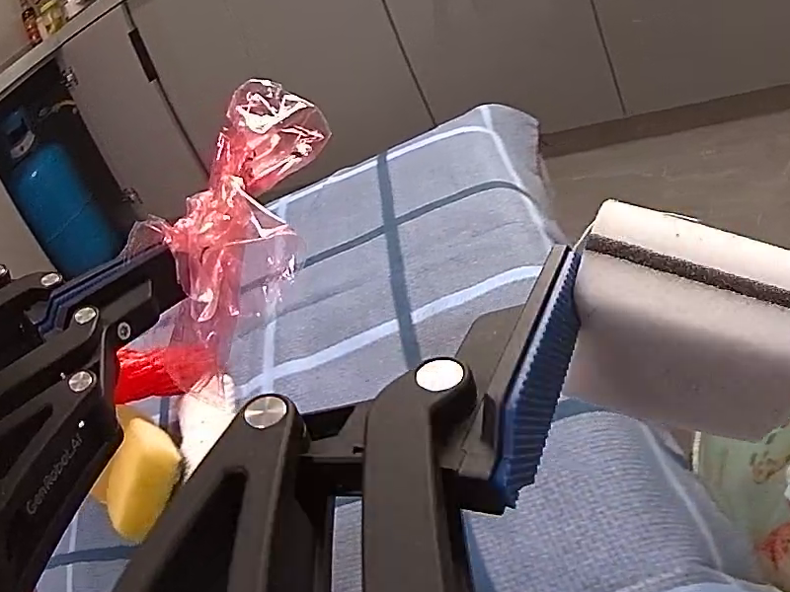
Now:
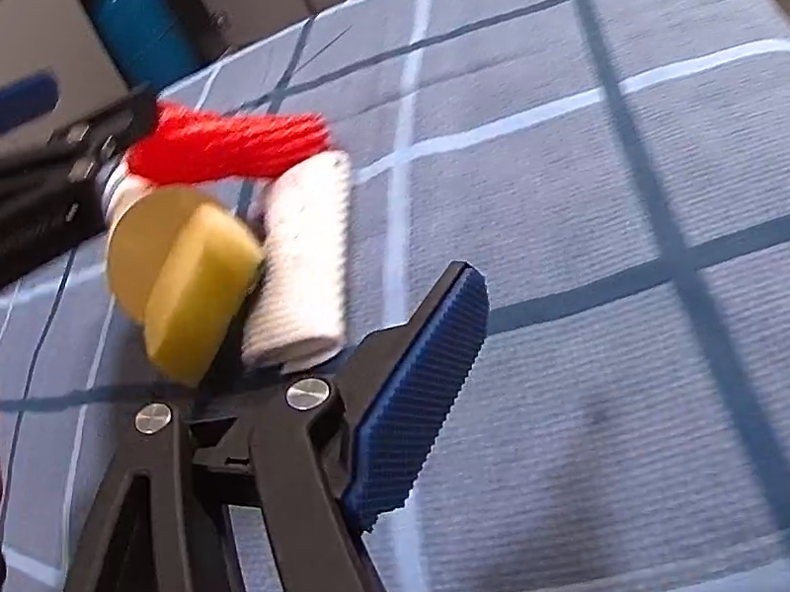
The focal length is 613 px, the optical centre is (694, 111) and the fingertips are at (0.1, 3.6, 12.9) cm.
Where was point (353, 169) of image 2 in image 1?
[235, 386]
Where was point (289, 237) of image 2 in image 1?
[196, 441]
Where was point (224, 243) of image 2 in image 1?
[153, 447]
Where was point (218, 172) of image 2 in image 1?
[141, 393]
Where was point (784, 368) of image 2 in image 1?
[494, 532]
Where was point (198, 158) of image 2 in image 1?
[126, 383]
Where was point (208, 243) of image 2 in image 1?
[142, 447]
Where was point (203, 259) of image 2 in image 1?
[140, 459]
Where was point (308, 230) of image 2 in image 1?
[208, 436]
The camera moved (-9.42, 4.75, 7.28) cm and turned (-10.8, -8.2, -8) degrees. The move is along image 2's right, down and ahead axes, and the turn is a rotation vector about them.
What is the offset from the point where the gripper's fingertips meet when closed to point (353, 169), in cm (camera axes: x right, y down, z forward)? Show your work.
Same point in image 1: (235, 386)
Lens distortion: too large to triangulate
Depth by eye: about 26.3 cm
Right of the camera: about -16.6 cm
Down from the camera: about 2.8 cm
From the fingertips = (right, down, depth) - fingertips = (-16.6, 2.8, 26.3) - (0.1, 3.6, 12.9) = (-16.7, -0.8, 13.4) cm
Between the fingers? no
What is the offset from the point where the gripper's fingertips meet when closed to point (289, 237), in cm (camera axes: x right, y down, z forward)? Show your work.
Same point in image 1: (196, 441)
Lens distortion: too large to triangulate
Depth by eye: about 20.7 cm
Right of the camera: about -16.6 cm
Down from the camera: about 5.2 cm
From the fingertips = (right, down, depth) - fingertips = (-16.6, 5.2, 20.7) - (0.1, 3.6, 12.9) = (-16.7, 1.6, 7.8) cm
Between the fingers? no
